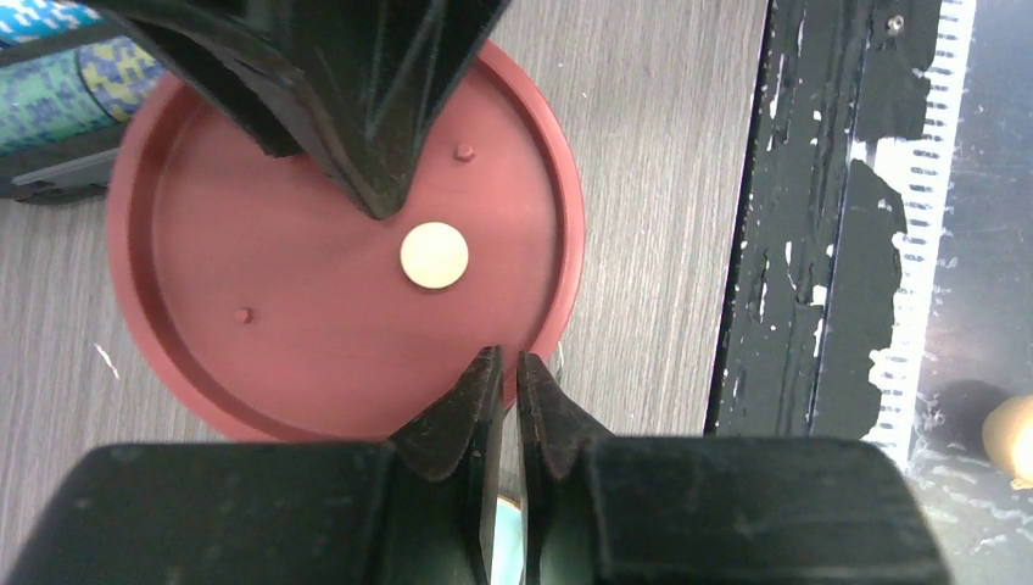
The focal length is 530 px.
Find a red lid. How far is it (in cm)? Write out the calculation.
Location: (306, 350)
Edges: (112, 274), (584, 226)
Span in the image = √((584 − 112)² + (274 − 226)²) = 474 px
Real span ≈ 14.3 cm
Distance = focal length × real span ÷ span in the image = 530 × 14.3 ÷ 474 = 16.0 cm
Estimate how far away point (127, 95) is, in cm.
25.8
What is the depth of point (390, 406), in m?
0.167
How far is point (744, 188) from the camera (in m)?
0.333
